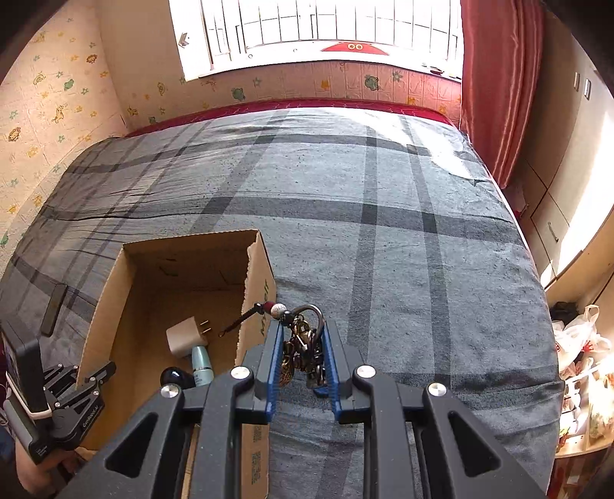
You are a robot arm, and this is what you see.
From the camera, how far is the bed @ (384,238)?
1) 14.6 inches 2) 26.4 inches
1

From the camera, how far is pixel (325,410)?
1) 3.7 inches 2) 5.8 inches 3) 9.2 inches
3

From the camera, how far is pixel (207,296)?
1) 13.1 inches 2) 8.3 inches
1

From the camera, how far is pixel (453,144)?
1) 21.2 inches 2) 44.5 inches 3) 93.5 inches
1

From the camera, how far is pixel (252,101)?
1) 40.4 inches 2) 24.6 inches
1

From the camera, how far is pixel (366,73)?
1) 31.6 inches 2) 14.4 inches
1

